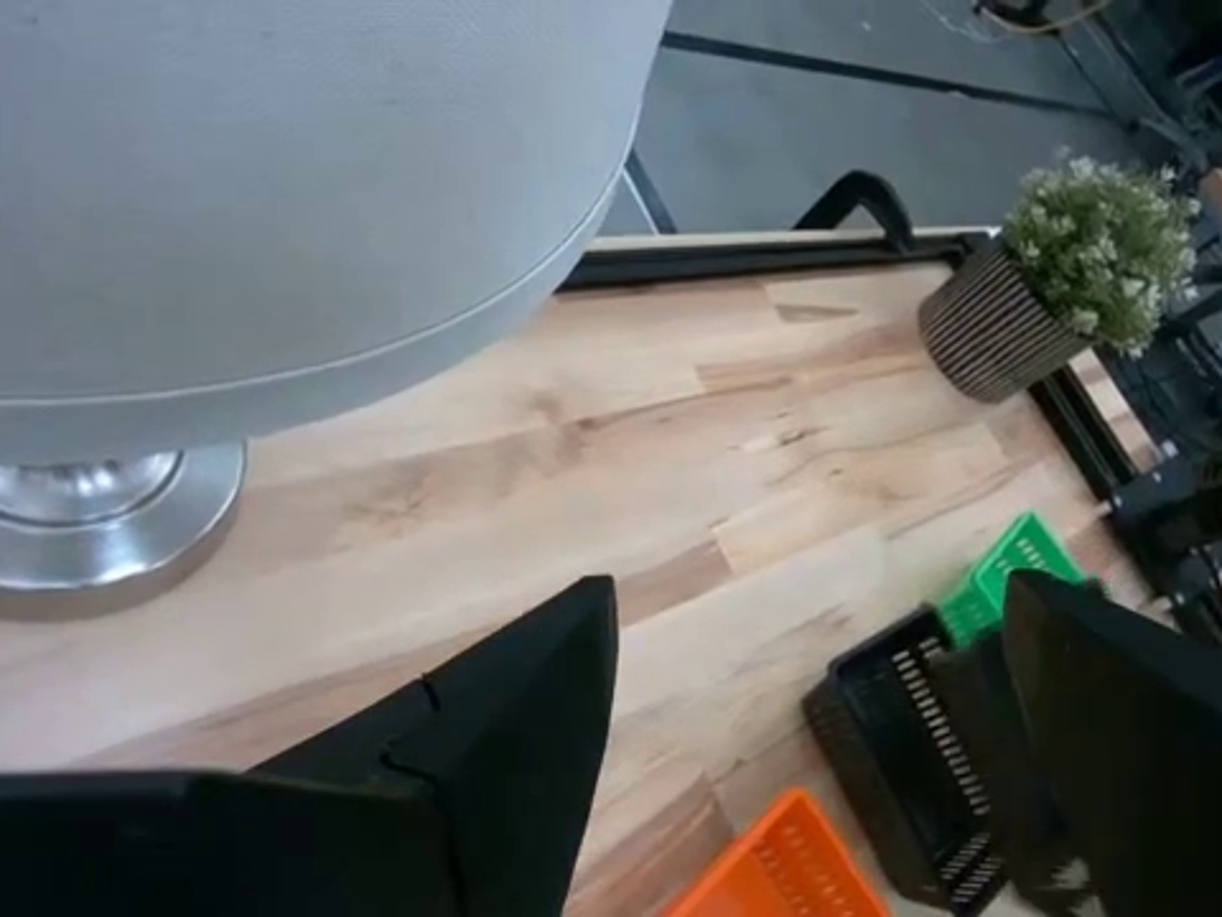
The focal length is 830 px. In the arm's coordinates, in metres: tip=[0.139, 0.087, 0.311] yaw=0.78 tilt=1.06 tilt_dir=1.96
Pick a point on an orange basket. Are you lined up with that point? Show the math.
Orange basket: pixel (785, 874)
Spot straight below the gripper: (314, 881)
Offset right in the picture: about 0.219 m
Offset up in the picture: about 0.017 m
Picture right, in the arm's axes = (cos(yaw), sin(yaw)) = (cos(0.78), sin(0.78)) = (0.711, 0.703)
Picture up, in the arm's axes = (-sin(yaw), cos(yaw)) = (-0.703, 0.711)
Move = offset right * picture right + offset up * picture up = 0.219 * (0.711, 0.703) + 0.017 * (-0.703, 0.711) = (0.144, 0.166) m
Goal = tip + move = (0.139, 0.087) + (0.144, 0.166) = (0.283, 0.253) m
Length of the move = sqrt(0.144^2 + 0.166^2) = 0.220 m
Lined up (within 0.02 m)? 0.220 >= 0.02, so no
